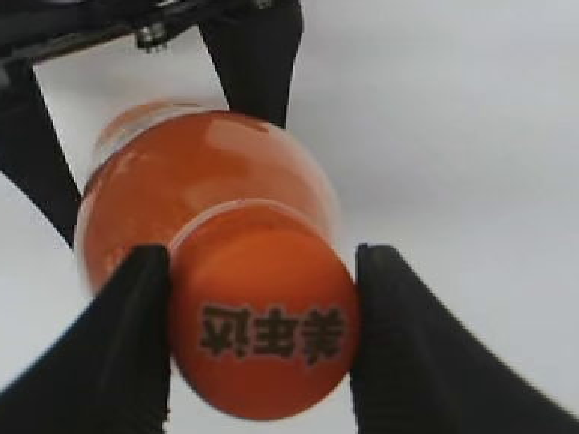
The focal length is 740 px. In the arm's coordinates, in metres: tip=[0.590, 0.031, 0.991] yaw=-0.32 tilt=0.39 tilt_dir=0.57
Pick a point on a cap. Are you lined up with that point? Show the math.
Cap: pixel (262, 326)
Where the gripper would land: (265, 304)
Offset right in the picture ≈ -0.004 m
Offset up in the picture ≈ 0.003 m
Picture right, in the arm's axes = (cos(yaw), sin(yaw)) = (cos(-0.32), sin(-0.32)) = (0.949, -0.315)
Picture up, in the arm's axes = (-sin(yaw), cos(yaw)) = (0.315, 0.949)
Move = offset right * picture right + offset up * picture up = -0.004 * (0.949, -0.315) + 0.003 * (0.315, 0.949) = (-0.003, 0.004) m
Target = tip + move = (0.590, 0.031) + (-0.003, 0.004) = (0.587, 0.035) m
Distance to move = sqrt((-0.003)^2 + 0.004^2) = 0.005 m
Lined up (within 0.02 m)? 0.005 < 0.02, so yes
